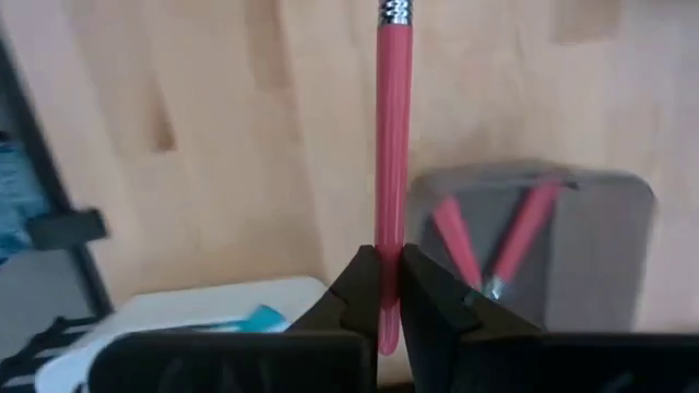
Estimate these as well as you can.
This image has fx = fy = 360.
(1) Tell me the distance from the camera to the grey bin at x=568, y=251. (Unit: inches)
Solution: 11.5 in
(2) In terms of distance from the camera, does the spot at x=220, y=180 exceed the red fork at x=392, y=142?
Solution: Yep
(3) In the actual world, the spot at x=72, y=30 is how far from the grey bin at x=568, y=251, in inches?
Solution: 15.9 in
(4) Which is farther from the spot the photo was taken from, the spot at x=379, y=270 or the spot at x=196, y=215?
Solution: The spot at x=196, y=215
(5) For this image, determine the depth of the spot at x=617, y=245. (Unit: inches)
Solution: 11.5 in
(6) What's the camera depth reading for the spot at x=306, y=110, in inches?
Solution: 10.2 in
